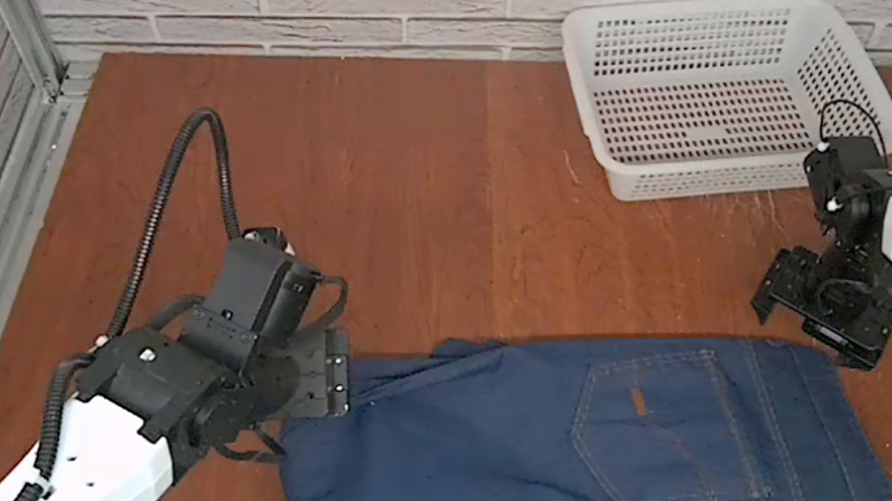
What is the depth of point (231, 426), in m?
0.575
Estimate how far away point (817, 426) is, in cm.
89.9
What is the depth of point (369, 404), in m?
0.865
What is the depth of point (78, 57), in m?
1.258
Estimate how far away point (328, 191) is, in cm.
111.3
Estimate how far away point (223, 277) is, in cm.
61.0
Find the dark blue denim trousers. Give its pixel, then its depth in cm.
(479, 466), 87.6 cm
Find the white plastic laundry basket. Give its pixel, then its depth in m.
(675, 96), 1.224 m
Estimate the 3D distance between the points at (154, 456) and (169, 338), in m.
0.078
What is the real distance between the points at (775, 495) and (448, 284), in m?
0.392
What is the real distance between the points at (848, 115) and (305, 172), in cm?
65.8
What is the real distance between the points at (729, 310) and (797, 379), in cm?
11.7
